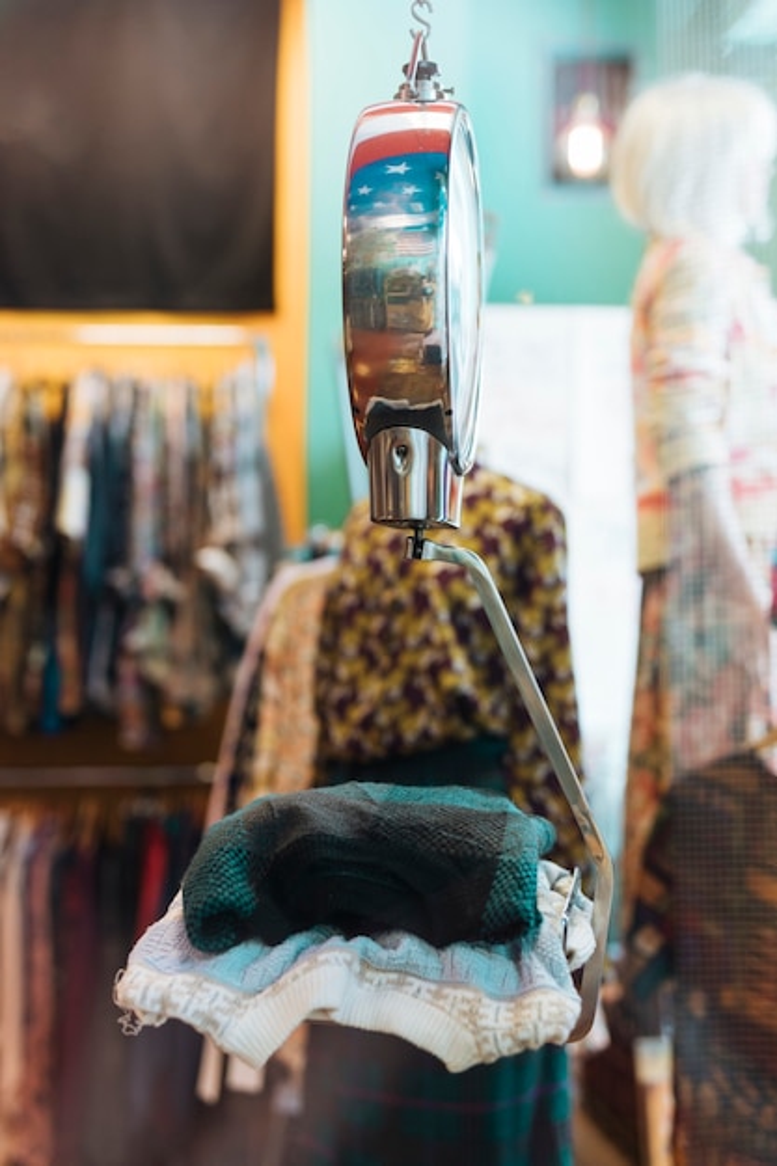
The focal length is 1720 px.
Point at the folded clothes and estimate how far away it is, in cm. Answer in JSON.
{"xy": [368, 984], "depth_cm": 101.1}
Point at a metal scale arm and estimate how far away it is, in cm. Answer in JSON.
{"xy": [550, 749], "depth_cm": 111.8}
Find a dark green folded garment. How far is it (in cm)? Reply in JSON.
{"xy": [369, 865], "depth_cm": 105.2}
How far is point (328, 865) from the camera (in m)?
1.05
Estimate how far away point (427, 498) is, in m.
1.04
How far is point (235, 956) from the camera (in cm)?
102.4
